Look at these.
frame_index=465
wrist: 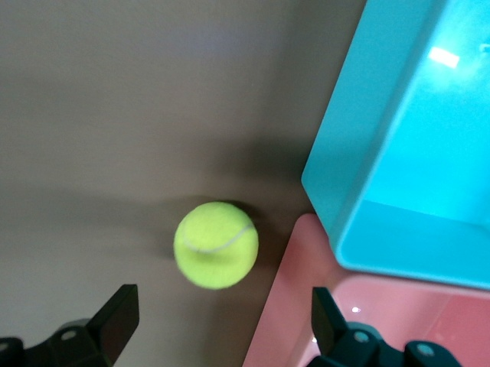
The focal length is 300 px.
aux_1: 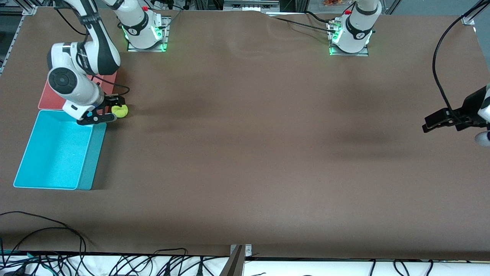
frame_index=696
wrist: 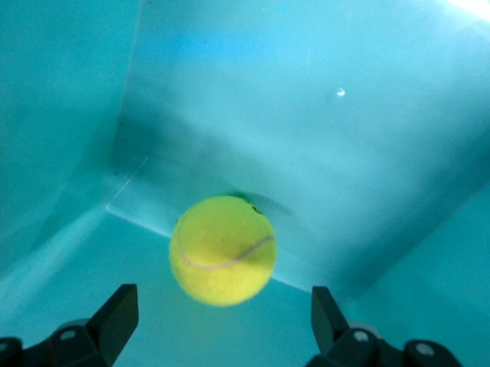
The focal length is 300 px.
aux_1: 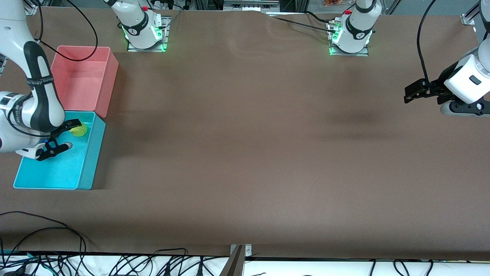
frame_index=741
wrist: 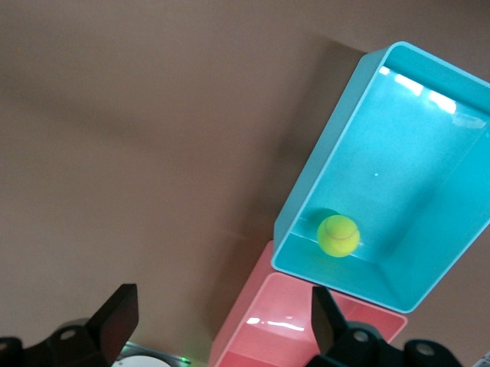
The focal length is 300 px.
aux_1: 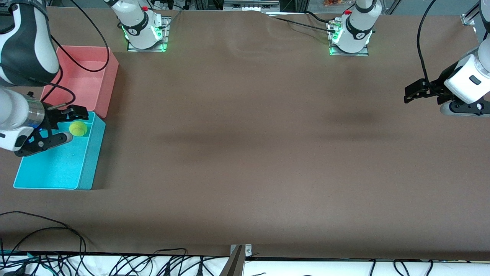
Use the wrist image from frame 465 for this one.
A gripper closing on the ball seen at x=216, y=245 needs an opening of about 6 centimeters.
